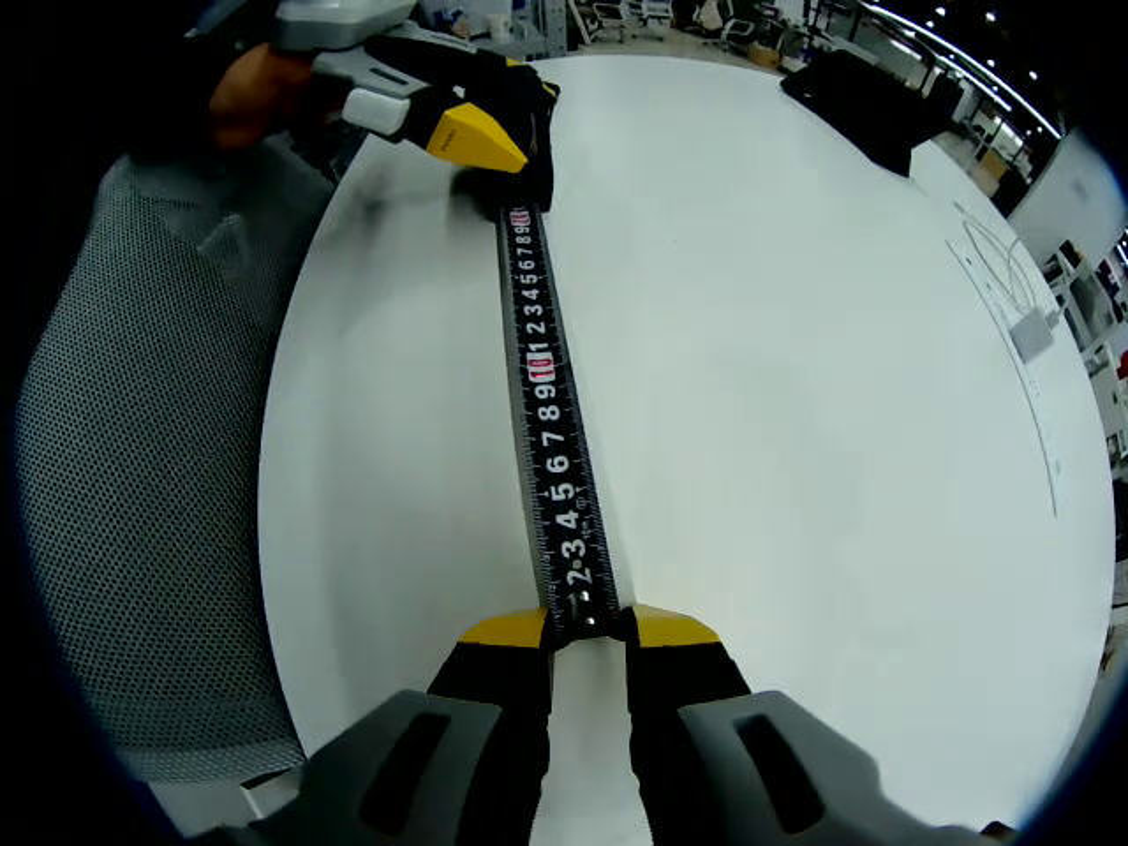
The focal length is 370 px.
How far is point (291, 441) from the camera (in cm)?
15.1
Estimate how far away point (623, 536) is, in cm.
13.3
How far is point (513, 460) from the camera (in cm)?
14.4
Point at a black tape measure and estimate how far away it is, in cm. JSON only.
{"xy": [557, 483], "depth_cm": 13.1}
